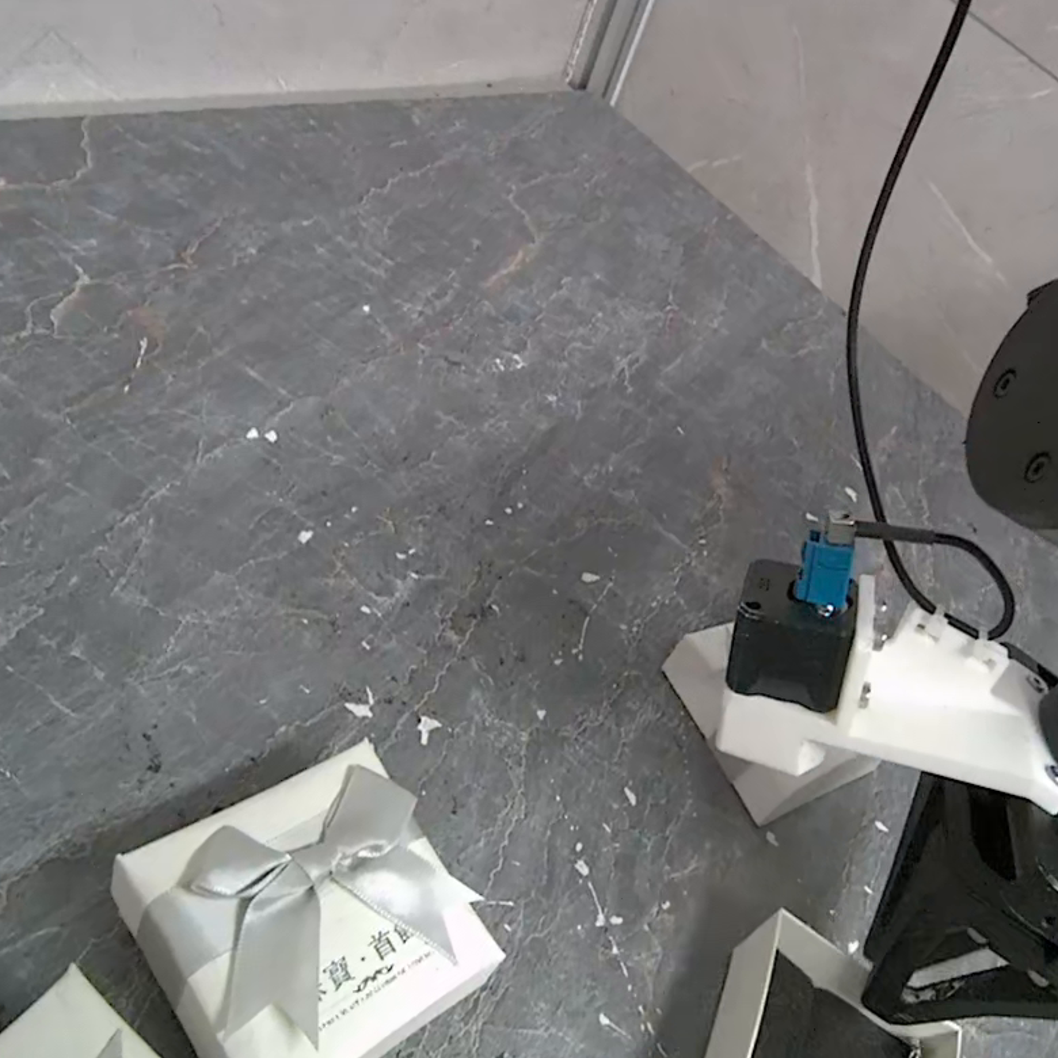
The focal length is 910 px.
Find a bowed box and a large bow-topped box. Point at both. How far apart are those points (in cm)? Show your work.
Bowed box: at (396, 981), depth ≈ 23.7 cm
Large bow-topped box: at (297, 913), depth ≈ 23.1 cm
Offset across the image ≈ 3.0 cm
Depth offset = 23.7 − 23.1 = 0.6 cm
Distance = √(offset across the image² + depth offset²) = √(3.0² + 0.6²) = 3.1 cm
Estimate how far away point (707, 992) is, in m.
0.313
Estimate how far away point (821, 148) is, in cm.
72.2
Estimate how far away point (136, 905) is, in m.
0.229
